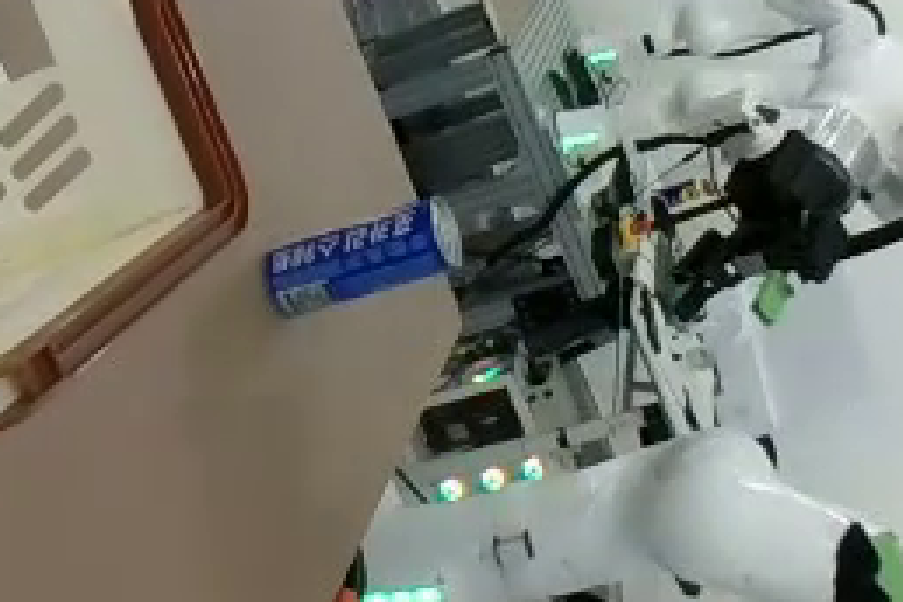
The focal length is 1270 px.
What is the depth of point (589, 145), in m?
2.713
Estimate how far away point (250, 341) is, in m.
0.829
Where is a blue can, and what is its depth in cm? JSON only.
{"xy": [383, 253], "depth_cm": 85.7}
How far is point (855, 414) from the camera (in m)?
4.350
